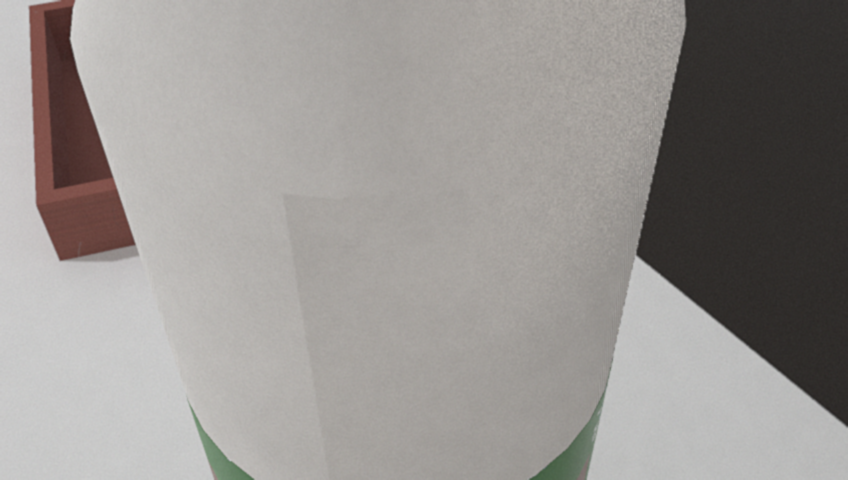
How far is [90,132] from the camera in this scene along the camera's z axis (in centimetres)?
47.4

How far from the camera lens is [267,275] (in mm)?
125

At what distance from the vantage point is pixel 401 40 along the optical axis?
106 millimetres

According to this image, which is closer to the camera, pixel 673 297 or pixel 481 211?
pixel 481 211

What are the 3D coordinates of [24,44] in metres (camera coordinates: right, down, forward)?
(-0.219, -0.107, 0.530)

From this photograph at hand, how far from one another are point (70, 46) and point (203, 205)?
43.2 centimetres

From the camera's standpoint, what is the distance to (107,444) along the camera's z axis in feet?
1.17

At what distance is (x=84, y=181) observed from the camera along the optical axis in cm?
45.0

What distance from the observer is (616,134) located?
12.1 centimetres

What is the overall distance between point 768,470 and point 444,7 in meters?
0.29

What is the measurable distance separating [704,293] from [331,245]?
723 mm

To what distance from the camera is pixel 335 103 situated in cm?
10.8

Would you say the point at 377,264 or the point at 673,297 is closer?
the point at 377,264

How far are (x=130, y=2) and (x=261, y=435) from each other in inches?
2.93

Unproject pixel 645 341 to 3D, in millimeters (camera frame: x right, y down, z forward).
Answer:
(88, 41, 387)

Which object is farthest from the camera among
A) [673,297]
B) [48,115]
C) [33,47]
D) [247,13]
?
[33,47]

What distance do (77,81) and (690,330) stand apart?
330 millimetres

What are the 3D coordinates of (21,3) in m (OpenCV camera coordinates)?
(-0.232, -0.136, 0.558)

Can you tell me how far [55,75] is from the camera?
1.578 ft

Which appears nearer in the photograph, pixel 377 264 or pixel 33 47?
pixel 377 264

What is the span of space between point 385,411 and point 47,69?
375mm

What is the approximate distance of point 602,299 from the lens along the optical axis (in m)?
0.15

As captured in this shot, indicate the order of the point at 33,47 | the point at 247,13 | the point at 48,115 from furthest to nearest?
the point at 33,47 > the point at 48,115 > the point at 247,13
